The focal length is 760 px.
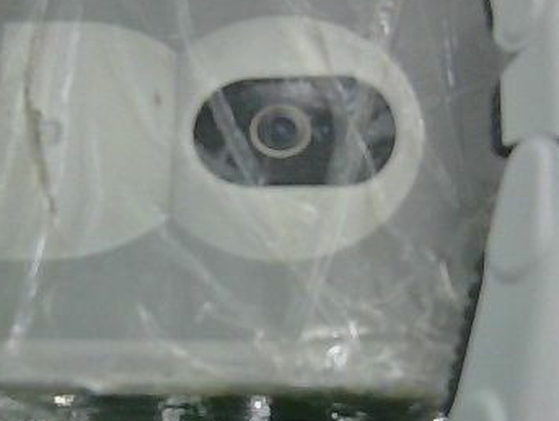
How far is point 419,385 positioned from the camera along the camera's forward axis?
0.09 metres

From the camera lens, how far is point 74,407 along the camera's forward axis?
10.0 centimetres

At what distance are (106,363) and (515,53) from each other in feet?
0.20

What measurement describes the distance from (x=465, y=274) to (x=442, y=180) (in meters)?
0.01

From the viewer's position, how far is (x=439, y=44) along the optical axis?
113 millimetres

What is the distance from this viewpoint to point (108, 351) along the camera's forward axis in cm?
9.3

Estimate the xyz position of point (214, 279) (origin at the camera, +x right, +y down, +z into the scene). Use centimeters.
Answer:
(-0.8, 0.9, 9.7)

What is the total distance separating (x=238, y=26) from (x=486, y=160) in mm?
41

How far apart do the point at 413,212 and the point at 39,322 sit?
0.05m

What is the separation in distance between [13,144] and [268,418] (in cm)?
5.3

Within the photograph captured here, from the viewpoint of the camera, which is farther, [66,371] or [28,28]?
[28,28]

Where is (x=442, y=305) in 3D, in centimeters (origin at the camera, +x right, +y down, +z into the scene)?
(2.0, 1.2, 9.6)

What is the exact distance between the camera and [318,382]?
92mm

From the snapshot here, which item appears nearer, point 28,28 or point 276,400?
point 276,400

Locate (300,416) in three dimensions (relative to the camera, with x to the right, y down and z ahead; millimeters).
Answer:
(3, 29, 105)

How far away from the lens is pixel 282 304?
96 mm

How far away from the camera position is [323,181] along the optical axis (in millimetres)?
104

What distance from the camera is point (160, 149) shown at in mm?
106

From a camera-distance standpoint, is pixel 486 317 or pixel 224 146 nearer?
pixel 486 317

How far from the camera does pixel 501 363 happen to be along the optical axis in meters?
0.08
